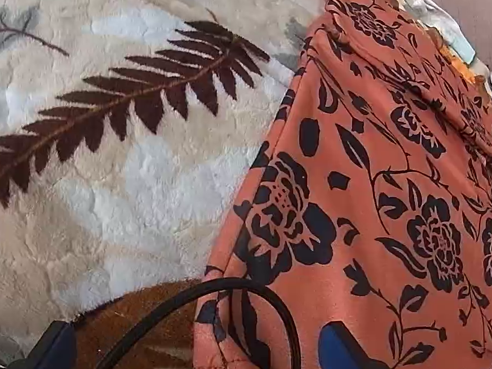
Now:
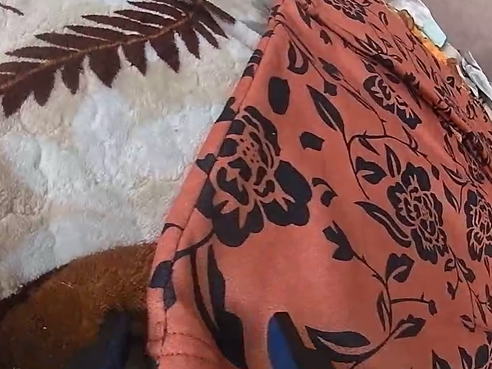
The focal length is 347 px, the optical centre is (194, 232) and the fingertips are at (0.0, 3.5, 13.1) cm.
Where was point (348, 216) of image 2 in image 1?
[368, 252]
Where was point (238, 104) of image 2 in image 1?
[271, 150]
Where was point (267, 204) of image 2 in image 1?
[296, 245]
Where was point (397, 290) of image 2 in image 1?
[410, 320]
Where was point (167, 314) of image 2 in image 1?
[220, 346]
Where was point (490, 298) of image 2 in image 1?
out of view
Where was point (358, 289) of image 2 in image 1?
[372, 321]
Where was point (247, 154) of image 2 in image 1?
[279, 200]
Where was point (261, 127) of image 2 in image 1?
[292, 171]
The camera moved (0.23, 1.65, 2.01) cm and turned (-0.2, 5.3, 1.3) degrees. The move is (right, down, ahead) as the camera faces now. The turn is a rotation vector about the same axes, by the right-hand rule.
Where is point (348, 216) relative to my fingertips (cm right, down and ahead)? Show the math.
In image 1: (368, 252)
Lens distortion: too large to triangulate
Estimated depth ~ 16.3 cm
Right of the camera ~ 7.8 cm
Down from the camera ~ -0.9 cm
From the fingertips = (right, down, depth) - fingertips = (7.8, -0.9, 16.3) - (0.0, 3.5, 13.1) = (7.8, -4.4, 3.2) cm
Between the fingers? no
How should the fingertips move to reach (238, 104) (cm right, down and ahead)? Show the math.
In image 1: (271, 150)
Lens distortion: too large to triangulate
Estimated depth ~ 15.5 cm
Right of the camera ~ 2.1 cm
Down from the camera ~ -6.1 cm
From the fingertips = (right, down, depth) - fingertips = (2.1, -6.1, 15.5) - (0.0, 3.5, 13.1) = (2.1, -9.6, 2.4) cm
Between the fingers? no
